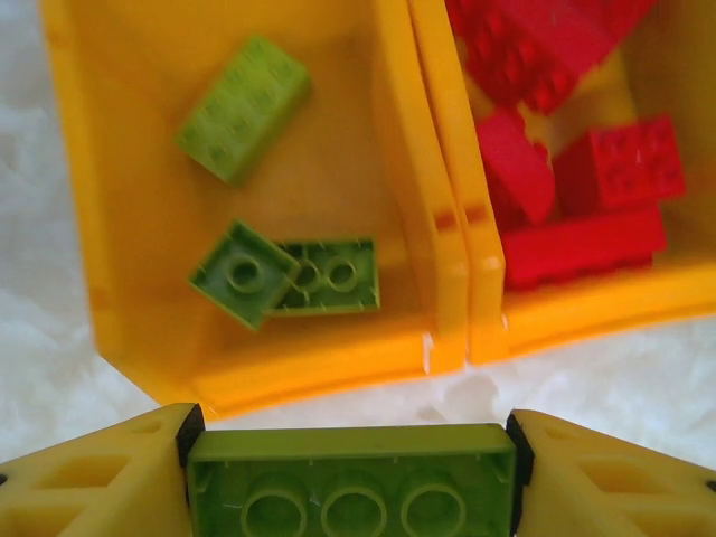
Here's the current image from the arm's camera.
Which one is closer to the lens, point (151, 119) or point (148, 432), in this image?
Answer:
Point (148, 432) sits closer.
Is point (492, 477) nearer to the camera than point (149, 345), or the other way round?
Answer:
That would be point (492, 477).
Say whether point (166, 484) is located less than 9.9 centimeters from the camera that shot this. (yes/no)
Answer:
yes
Tell me the distance between the camera and point (403, 58).
Answer:
That's 13.9 centimeters.
what depth is point (414, 336) at
Answer:
It's about 16.5 centimeters away.
